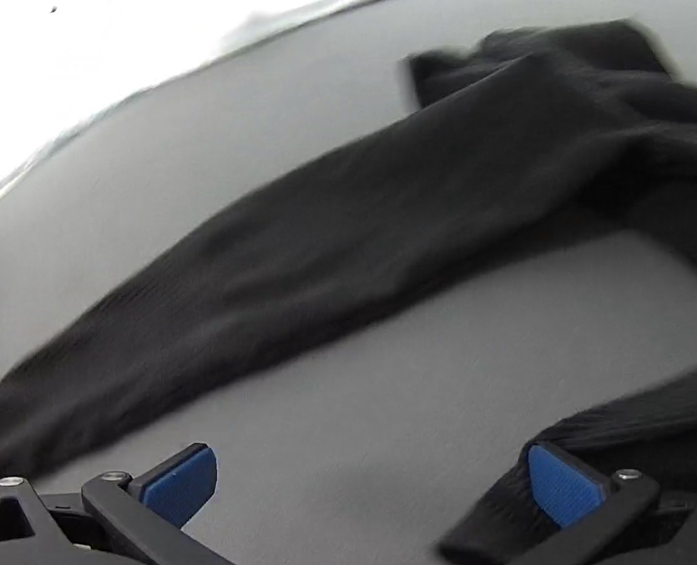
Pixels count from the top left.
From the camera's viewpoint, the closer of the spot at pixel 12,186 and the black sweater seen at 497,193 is the black sweater seen at 497,193.
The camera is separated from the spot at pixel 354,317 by 0.21 m.
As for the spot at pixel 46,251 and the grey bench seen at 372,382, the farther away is the spot at pixel 46,251.
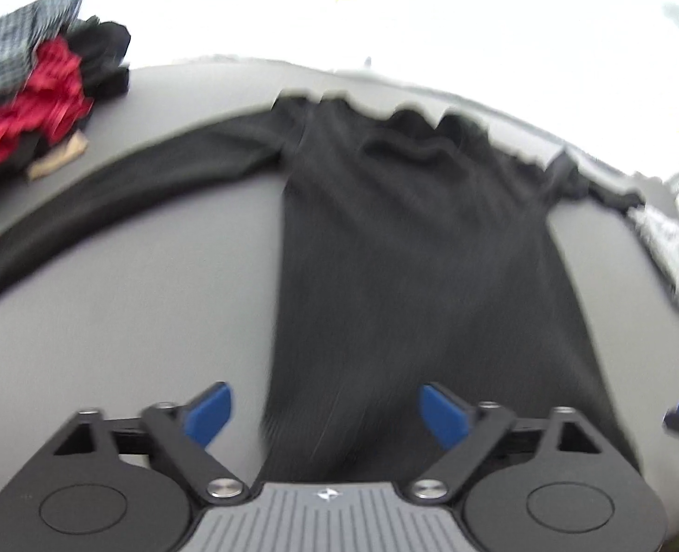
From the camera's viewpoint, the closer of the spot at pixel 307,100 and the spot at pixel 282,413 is the spot at pixel 282,413.
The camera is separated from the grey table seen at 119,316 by 0.21 m.
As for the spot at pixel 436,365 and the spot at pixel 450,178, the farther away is the spot at pixel 450,178.
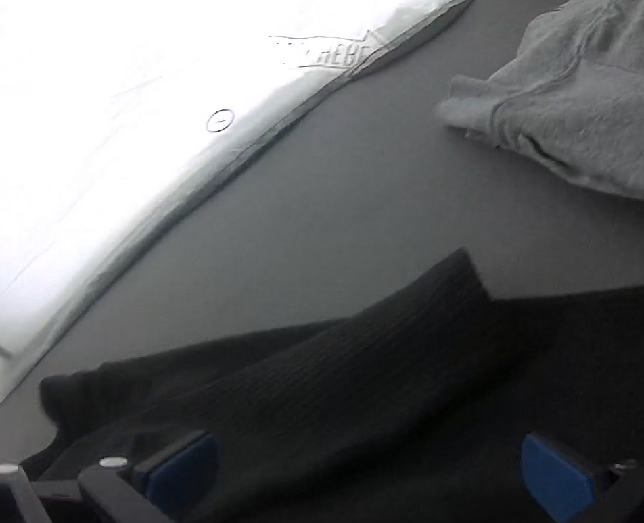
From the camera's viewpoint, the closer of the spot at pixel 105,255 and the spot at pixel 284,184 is the spot at pixel 284,184.
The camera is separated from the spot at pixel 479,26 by 0.42 m.
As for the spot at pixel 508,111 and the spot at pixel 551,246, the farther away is the spot at pixel 508,111.
